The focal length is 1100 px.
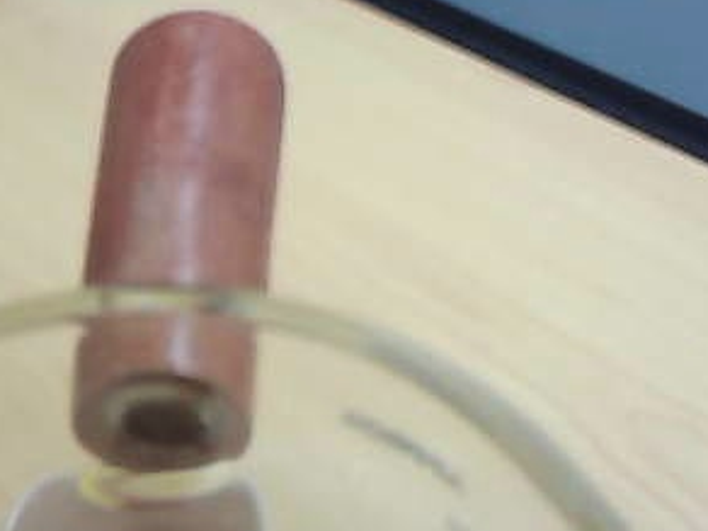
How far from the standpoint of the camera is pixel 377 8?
2.381 metres

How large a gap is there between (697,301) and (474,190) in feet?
0.430

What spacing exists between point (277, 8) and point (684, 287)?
1.220ft

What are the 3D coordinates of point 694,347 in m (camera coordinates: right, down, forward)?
(0.151, 0.036, 0.502)

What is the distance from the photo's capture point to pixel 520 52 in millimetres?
2171

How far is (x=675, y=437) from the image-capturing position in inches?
18.13

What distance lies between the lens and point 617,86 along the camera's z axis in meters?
2.016

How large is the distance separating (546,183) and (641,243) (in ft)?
0.219

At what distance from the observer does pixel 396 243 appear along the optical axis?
22.04 inches

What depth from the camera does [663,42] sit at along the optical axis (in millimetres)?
1888

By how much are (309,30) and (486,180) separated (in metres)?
0.208

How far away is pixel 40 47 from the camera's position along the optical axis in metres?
0.726

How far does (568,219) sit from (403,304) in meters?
0.112

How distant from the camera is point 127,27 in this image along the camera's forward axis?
0.748 m

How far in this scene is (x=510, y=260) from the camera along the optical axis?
0.550m

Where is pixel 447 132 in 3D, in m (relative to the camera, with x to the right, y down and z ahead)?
(0.055, -0.078, 0.644)

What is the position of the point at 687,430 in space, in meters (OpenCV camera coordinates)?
(0.136, 0.067, 0.464)

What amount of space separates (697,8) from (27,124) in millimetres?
1418
